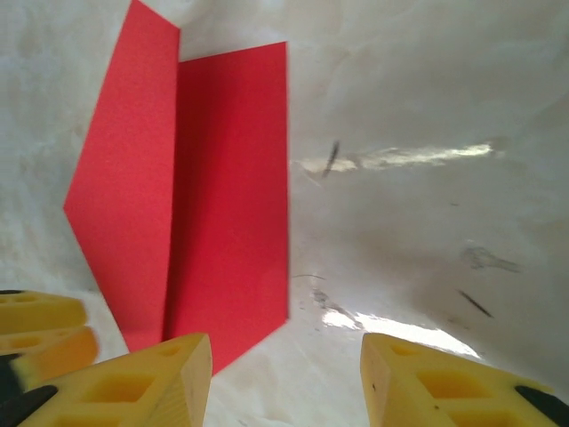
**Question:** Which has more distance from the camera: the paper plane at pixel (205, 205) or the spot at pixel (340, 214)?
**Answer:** Probably the paper plane at pixel (205, 205).

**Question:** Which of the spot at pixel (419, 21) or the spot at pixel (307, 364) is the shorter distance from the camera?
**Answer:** The spot at pixel (419, 21) is nearer.

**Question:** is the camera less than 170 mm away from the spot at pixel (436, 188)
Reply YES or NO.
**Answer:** YES

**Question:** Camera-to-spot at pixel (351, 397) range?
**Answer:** Estimated at 125 mm.

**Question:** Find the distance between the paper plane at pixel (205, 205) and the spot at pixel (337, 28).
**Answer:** Looks like 85 mm.

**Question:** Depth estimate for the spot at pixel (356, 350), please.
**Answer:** Maybe 121 mm.

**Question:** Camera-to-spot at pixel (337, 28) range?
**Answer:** Depth: 104 mm.

